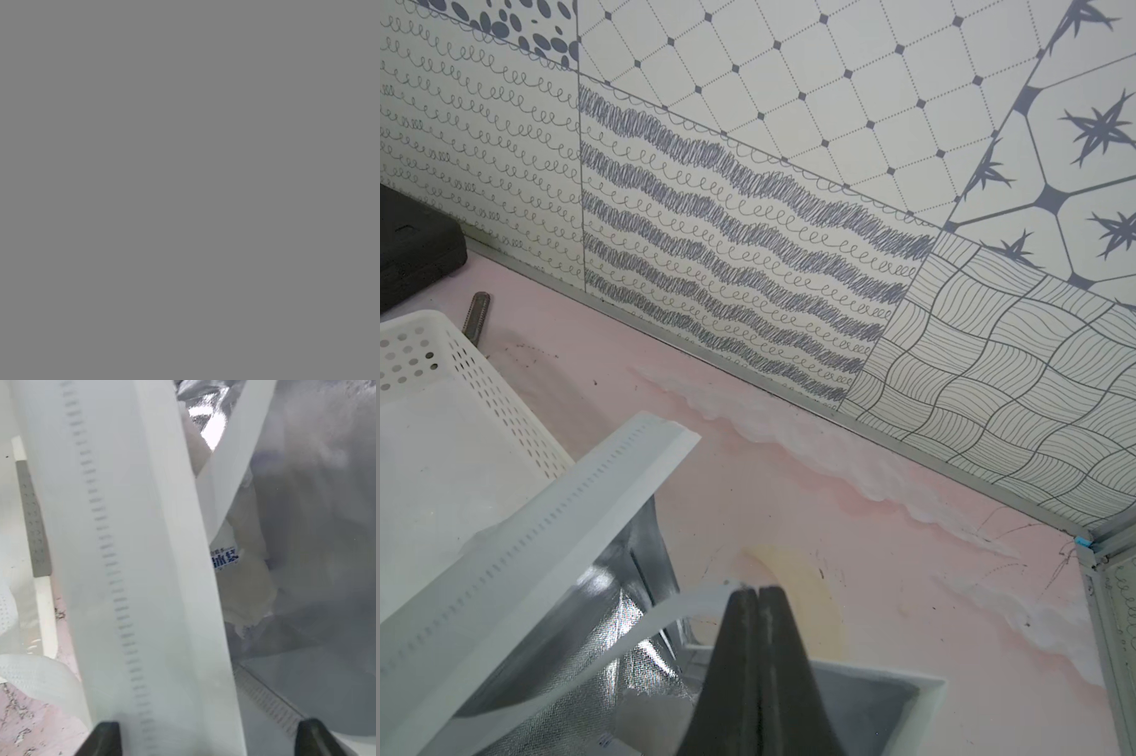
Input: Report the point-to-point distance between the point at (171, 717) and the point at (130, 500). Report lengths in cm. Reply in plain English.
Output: The real-world distance between the point at (171, 717) and the point at (130, 500) is approximately 5.0 cm.
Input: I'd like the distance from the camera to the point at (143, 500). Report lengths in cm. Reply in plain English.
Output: The camera sees the point at (143, 500) at a depth of 8.4 cm.
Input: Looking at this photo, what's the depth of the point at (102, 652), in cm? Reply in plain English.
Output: In this image, the depth of the point at (102, 652) is roughly 9.1 cm.
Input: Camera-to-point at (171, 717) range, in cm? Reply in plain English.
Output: The z-distance from the camera to the point at (171, 717) is 9.1 cm.
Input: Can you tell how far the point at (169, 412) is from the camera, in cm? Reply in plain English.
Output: The distance between the lens and the point at (169, 412) is 8.0 cm.
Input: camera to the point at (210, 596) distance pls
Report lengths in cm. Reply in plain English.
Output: The point at (210, 596) lies at roughly 8.7 cm from the camera.
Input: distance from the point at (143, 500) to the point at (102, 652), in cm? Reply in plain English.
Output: In the real scene, the point at (143, 500) and the point at (102, 652) are separated by 3.6 cm, point to point.
